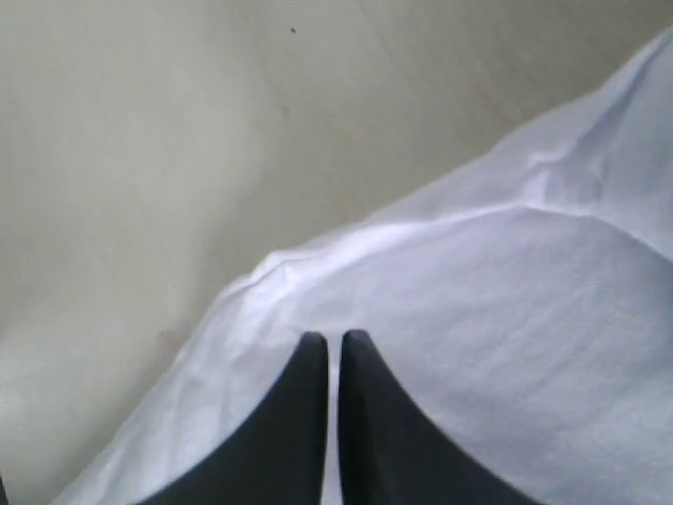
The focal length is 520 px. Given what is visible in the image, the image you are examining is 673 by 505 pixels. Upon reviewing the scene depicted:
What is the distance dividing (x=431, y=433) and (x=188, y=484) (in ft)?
0.11

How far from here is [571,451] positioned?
12.3 centimetres

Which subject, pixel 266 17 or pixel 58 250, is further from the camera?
pixel 58 250

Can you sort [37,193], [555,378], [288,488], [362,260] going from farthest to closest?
[37,193] → [362,260] → [555,378] → [288,488]

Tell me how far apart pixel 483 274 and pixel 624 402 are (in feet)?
0.14

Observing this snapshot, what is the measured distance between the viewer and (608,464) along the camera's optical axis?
118 mm

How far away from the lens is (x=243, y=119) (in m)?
0.20

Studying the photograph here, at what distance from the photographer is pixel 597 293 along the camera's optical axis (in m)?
0.12

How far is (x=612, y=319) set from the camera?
0.12m

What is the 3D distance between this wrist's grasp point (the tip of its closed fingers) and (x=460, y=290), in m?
0.04

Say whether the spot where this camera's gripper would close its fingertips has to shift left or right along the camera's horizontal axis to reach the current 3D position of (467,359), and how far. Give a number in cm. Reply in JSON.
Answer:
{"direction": "right", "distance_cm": 3.5}

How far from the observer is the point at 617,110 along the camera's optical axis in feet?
0.40

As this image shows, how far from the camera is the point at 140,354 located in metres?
0.24

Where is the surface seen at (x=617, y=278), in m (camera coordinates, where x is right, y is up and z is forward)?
(0.064, -0.011, 0.118)

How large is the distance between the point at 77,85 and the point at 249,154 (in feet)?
0.41

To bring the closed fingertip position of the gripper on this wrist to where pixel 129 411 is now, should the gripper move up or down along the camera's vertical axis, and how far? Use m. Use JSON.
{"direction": "down", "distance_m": 0.050}

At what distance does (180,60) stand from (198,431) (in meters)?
0.15

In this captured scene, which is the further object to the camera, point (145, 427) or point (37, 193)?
point (37, 193)

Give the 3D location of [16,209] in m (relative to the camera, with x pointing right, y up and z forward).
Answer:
(-0.183, 0.012, 0.301)

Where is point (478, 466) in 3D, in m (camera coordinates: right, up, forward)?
(0.019, -0.030, 0.068)

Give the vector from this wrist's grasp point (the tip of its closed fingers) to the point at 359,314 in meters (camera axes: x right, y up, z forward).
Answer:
(0.008, 0.007, 0.037)

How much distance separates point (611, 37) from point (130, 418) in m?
0.23

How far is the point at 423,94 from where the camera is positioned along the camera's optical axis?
15.2 cm

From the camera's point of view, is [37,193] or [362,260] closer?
[362,260]

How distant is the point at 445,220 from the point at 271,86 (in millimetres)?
85

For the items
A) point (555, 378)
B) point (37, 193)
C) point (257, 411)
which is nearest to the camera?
point (257, 411)

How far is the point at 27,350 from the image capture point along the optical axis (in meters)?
0.30
